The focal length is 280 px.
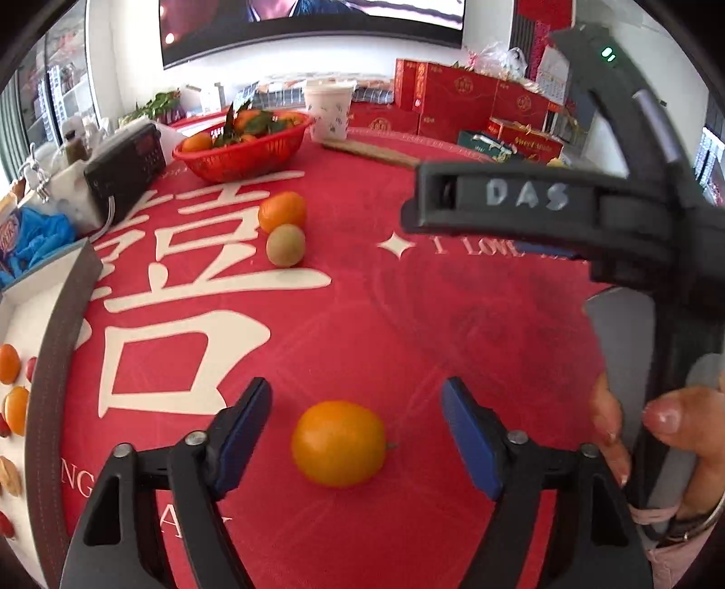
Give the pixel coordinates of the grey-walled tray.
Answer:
[55, 345]

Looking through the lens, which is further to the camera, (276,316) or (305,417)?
(276,316)

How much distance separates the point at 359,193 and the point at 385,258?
0.304 feet

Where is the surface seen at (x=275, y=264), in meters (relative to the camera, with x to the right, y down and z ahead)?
(-0.051, -0.029, 0.170)

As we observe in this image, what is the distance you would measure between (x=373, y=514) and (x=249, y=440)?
5.9 cm

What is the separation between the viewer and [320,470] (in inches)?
3.39

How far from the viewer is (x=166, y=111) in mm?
1102

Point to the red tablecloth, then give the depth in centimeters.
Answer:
[408,317], 15.5 centimeters

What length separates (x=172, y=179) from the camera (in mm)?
287

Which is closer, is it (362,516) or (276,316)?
(362,516)

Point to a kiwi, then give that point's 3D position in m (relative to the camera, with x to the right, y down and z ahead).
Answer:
[286, 245], at (-0.042, -0.039, 0.163)

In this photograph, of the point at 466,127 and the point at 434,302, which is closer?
the point at 434,302

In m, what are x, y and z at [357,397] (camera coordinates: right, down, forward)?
(0.001, 0.041, 0.126)

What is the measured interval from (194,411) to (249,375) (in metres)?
0.036

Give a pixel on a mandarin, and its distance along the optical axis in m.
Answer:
(282, 212), 0.174 m

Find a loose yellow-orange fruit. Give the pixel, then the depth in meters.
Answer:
(339, 443), 0.088 meters

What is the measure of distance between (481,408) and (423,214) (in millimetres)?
67

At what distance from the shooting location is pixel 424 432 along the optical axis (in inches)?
4.53

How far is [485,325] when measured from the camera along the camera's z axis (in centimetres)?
15.3

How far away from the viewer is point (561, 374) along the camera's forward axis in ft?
0.429

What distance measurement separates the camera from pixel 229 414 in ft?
0.271

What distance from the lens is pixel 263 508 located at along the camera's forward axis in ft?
0.300
